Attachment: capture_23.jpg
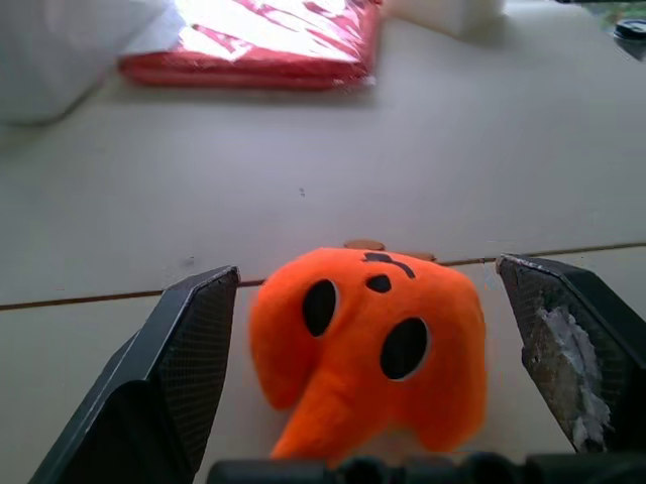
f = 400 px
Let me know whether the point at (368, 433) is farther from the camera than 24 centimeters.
no
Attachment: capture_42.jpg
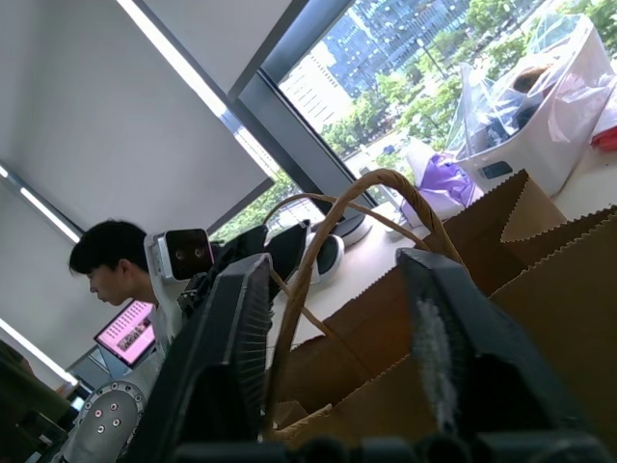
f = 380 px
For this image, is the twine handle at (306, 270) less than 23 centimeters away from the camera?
yes
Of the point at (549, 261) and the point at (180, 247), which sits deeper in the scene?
point at (180, 247)
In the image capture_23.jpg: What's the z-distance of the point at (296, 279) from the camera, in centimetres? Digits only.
14.3
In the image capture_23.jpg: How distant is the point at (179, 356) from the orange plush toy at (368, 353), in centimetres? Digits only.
7.4
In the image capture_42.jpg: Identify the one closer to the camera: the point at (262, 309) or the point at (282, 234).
point at (262, 309)
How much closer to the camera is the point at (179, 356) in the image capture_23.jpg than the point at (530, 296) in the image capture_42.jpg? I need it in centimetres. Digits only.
7.6
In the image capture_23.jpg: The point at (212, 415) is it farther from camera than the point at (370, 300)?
no
